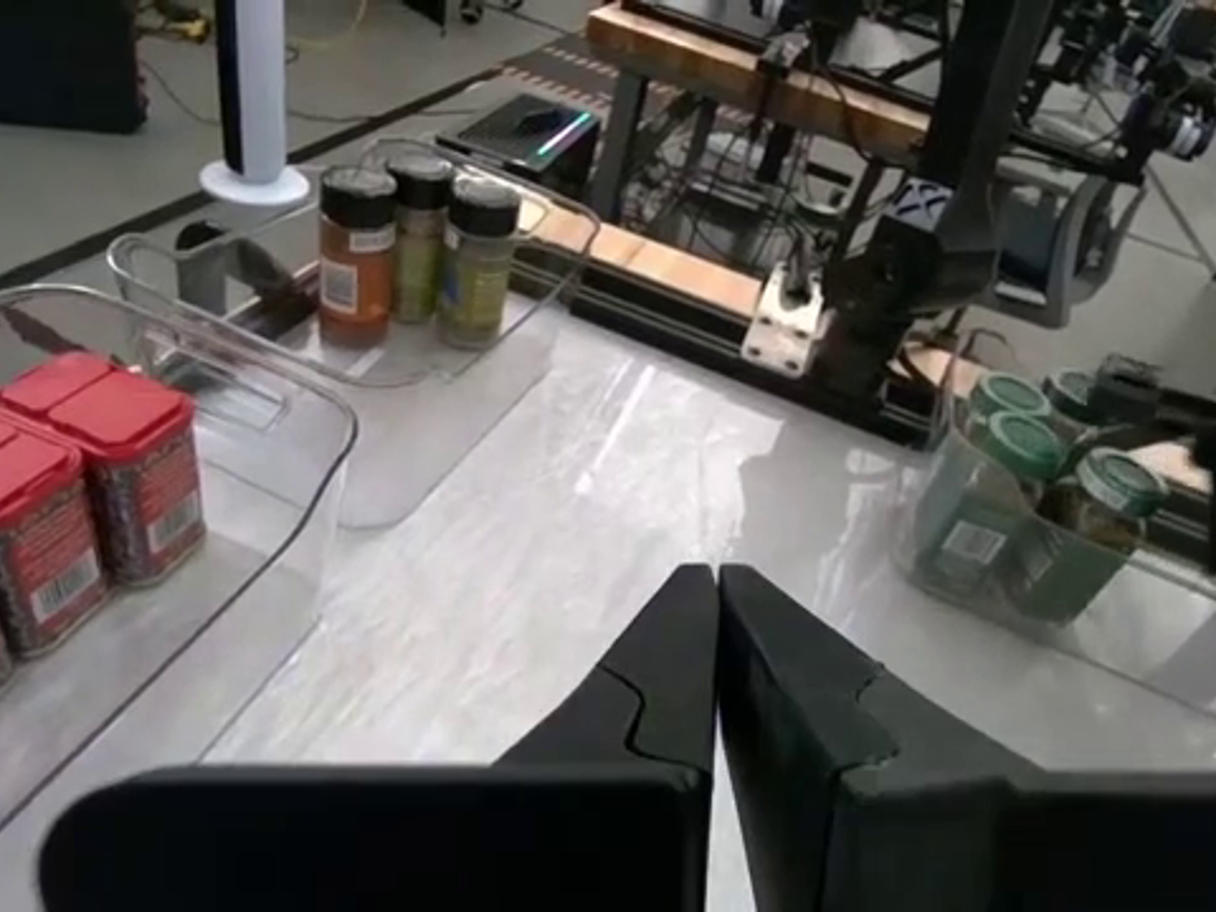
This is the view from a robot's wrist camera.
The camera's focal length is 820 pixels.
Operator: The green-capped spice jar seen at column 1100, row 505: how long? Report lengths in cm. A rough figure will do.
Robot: 11 cm.
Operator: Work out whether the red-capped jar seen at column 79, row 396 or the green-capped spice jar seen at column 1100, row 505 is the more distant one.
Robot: The green-capped spice jar.
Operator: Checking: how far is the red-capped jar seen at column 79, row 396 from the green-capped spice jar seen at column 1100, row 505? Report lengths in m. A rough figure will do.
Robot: 0.48 m.
